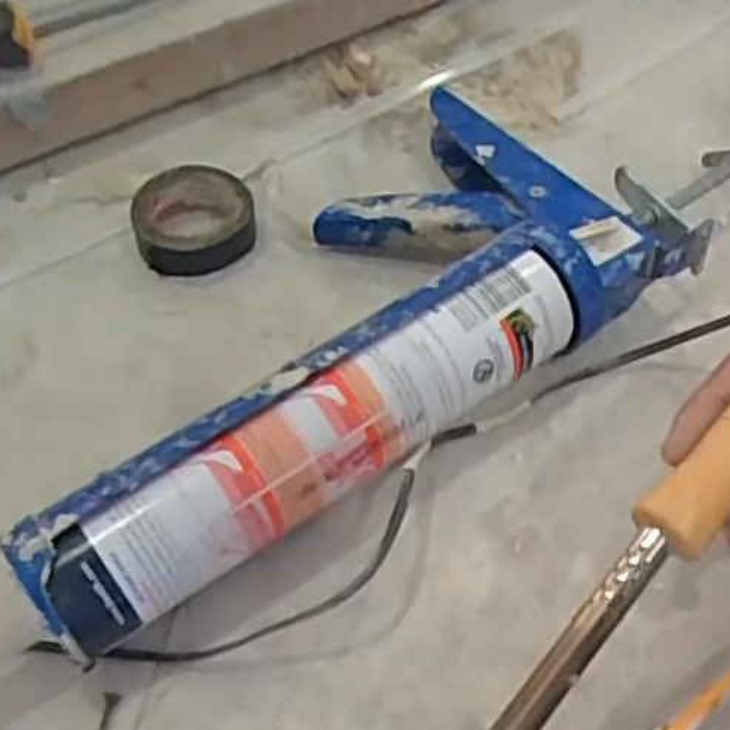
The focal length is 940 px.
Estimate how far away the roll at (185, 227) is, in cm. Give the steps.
Edge pixels: (130, 219), (255, 219)
Real size ≈ 5.6 cm
Apparent size = 255 - 130 = 125 px
Depth = focal length * real size / apparent size = 940 * 5.6 / 125 = 42.1 cm
